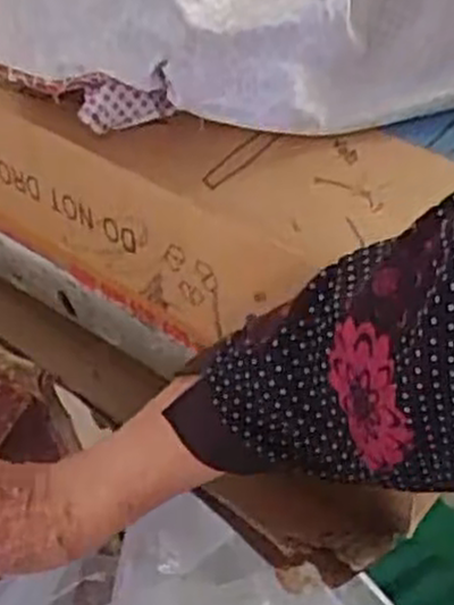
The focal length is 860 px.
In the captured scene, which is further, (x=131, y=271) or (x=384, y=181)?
(x=131, y=271)

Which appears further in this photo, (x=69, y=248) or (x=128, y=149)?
(x=69, y=248)

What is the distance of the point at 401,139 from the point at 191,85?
5.66 inches

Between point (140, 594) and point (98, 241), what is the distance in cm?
30.9

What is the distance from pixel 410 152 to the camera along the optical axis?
575 millimetres

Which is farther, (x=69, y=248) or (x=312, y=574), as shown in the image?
(x=69, y=248)

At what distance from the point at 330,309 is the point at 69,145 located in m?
0.28

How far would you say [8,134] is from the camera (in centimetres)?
66.6

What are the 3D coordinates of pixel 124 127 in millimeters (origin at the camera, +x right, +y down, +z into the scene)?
(-72, -121, 620)

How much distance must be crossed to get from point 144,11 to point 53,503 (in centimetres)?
31.8

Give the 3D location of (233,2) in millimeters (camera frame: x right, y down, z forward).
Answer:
(4, -190, 573)

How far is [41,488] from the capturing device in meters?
0.54

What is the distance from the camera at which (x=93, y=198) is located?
2.067 feet

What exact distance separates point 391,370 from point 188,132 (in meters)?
0.31

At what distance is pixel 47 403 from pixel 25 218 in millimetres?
152

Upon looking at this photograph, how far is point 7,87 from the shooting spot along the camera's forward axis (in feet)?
2.20

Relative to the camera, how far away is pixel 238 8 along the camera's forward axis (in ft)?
1.88

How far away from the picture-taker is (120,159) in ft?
1.95

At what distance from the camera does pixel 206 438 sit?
1.581 ft

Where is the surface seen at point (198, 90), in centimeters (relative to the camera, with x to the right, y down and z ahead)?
(-1.9, -13.6, 57.3)

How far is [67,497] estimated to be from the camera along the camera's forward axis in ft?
1.75
